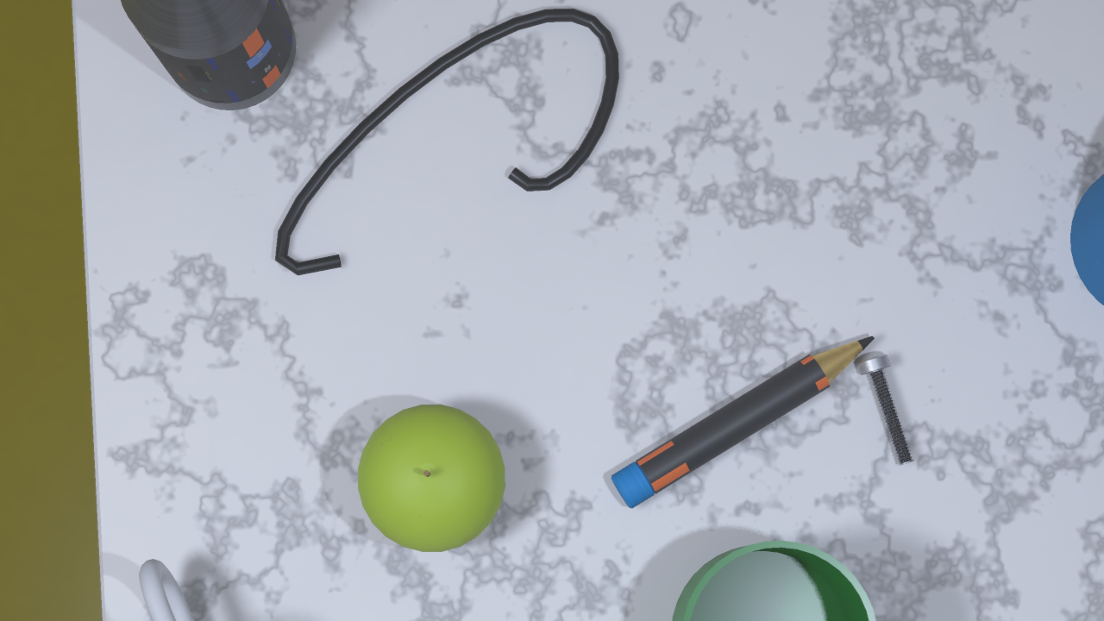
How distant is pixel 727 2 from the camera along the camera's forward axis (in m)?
1.014

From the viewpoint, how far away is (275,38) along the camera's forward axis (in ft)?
3.121

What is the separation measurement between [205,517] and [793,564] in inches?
11.07

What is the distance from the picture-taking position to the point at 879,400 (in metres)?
0.987

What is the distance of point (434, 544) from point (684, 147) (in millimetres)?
233

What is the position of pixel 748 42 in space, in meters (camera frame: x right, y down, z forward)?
(0.097, -0.132, 1.011)

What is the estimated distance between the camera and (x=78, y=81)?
1.009 m

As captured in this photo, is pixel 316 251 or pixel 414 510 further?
pixel 316 251

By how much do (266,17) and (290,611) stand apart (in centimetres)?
28.0

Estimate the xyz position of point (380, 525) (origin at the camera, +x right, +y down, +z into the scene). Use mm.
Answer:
(-78, 98, 934)

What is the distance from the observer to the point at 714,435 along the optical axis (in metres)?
0.966

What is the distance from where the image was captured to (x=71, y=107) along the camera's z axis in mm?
1805

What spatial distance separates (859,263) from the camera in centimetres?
99.6

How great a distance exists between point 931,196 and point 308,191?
11.96 inches

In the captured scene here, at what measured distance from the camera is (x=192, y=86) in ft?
3.172

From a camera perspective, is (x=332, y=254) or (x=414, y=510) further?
(x=332, y=254)
